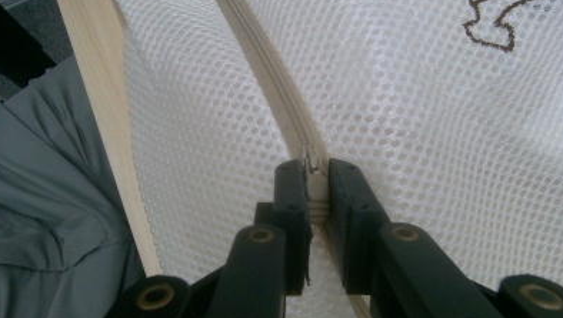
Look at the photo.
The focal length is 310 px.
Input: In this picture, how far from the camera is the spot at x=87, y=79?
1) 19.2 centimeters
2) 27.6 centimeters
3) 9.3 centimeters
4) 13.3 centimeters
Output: 1) 19.2 centimeters
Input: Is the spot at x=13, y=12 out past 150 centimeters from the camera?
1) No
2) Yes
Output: 1) No
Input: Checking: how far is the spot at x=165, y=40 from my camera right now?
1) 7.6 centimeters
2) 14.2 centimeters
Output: 2) 14.2 centimeters
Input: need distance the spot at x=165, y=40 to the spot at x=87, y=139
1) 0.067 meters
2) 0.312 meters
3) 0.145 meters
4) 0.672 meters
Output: 3) 0.145 meters
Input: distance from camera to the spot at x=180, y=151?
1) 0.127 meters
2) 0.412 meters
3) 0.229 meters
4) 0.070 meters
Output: 1) 0.127 meters
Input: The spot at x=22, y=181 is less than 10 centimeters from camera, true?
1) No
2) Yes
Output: 1) No
